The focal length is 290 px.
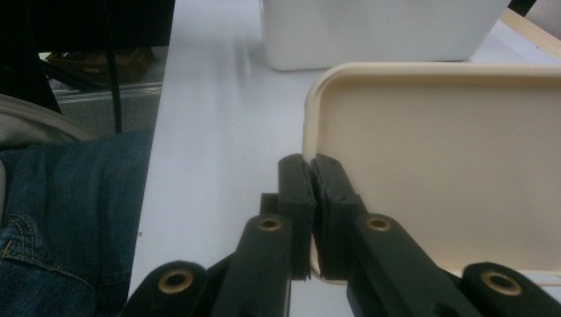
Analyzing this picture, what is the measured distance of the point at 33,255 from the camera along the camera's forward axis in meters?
0.207

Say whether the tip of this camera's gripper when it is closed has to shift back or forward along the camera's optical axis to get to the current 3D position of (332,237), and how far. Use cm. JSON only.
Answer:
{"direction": "back", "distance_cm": 4.4}

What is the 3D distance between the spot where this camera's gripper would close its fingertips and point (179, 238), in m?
0.132

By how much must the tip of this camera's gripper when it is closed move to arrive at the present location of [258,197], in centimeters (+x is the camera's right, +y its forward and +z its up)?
(-2.6, 11.4, -2.4)

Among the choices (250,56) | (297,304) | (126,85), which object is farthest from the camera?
(126,85)

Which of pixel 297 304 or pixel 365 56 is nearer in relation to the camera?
pixel 297 304

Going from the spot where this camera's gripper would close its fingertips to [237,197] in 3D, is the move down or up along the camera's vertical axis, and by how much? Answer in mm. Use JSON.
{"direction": "down", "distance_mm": 25}

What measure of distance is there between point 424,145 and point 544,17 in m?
2.719

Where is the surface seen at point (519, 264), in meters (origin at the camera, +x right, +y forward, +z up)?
(0.084, 0.100, -0.038)

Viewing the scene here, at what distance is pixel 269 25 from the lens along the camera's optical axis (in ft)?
0.964

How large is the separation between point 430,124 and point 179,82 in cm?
28.2

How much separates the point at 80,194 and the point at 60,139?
0.146 metres

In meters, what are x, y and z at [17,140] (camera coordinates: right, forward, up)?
(-0.298, 0.324, 0.020)

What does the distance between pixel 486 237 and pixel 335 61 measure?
0.268 m

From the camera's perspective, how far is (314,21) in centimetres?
28.8

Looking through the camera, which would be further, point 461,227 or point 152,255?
point 152,255

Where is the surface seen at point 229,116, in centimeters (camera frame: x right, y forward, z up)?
(-5.0, 28.4, 4.1)

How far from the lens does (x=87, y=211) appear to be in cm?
26.7

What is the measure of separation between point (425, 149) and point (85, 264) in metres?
0.286

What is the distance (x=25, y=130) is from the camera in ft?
1.082

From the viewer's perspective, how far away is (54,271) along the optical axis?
0.719 feet

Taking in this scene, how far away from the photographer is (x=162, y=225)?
0.686 feet

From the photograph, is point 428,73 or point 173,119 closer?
point 428,73

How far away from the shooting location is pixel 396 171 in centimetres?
10.1

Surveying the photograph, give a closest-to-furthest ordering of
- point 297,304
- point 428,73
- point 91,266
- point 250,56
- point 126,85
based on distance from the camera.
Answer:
point 428,73 → point 297,304 → point 91,266 → point 250,56 → point 126,85

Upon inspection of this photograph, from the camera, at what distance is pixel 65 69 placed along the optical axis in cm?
121.5

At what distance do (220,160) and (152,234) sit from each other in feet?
0.261
